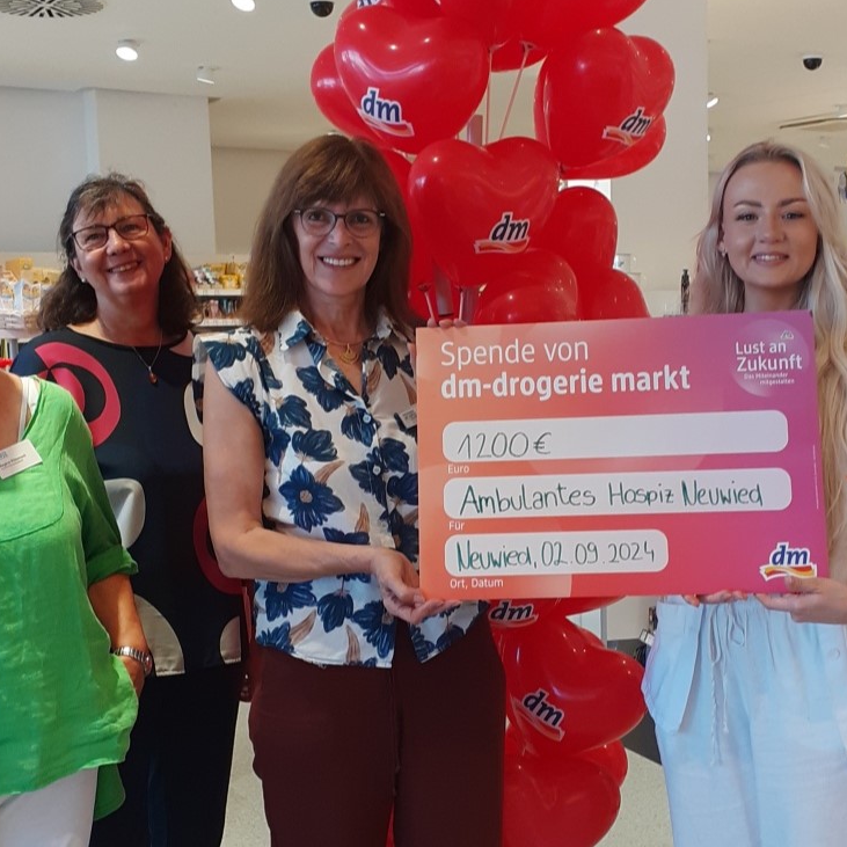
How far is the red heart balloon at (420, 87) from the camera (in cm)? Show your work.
Edges: (336, 67), (489, 67)
Actual span: about 30.1 cm
Span in pixels = 489 - 336 = 153 px
Focal length: about 1070 px
Depth = focal length * actual span / span in pixels = 1070 * 30.1 / 153 = 210.5 cm
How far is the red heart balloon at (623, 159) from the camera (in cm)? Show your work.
Edges: (565, 179), (666, 122)
Actual span: about 27.7 cm
Span in pixels = sqrt((666 - 565)^2 + (179 - 122)^2) = 116 px
Depth = focal length * actual span / span in pixels = 1070 * 27.7 / 116 = 255.5 cm
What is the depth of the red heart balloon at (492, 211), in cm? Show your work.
Edges: (407, 195), (557, 195)
Actual span: about 29.5 cm
Span in pixels = 557 - 407 = 150 px
Depth = focal length * actual span / span in pixels = 1070 * 29.5 / 150 = 210.4 cm
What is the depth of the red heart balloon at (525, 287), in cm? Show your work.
Edges: (478, 297), (578, 297)
Actual span: about 20.1 cm
Span in pixels = 578 - 478 = 100 px
Depth = focal length * actual span / span in pixels = 1070 * 20.1 / 100 = 215.1 cm
